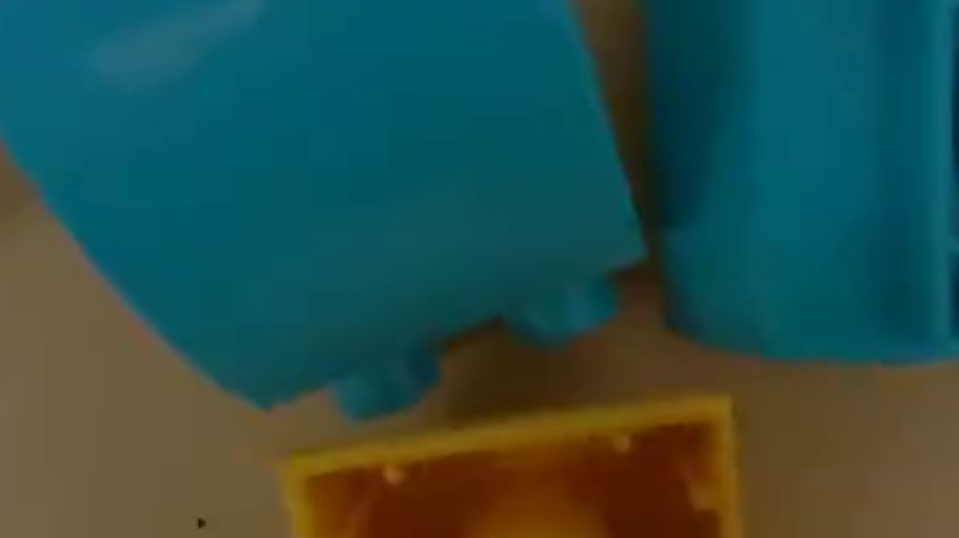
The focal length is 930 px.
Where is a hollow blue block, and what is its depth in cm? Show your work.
Location: (298, 97)
Edges: (81, 241), (579, 32)
Size in pixels = sqrt((579 - 81)^2 + (241 - 32)^2) = 540 px
True size ≈ 3.1 cm
Distance from the camera = focal length * true size / size in pixels = 930 * 3.1 / 540 = 5.3 cm
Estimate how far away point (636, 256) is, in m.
0.07
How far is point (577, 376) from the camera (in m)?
0.09
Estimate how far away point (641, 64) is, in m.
0.08
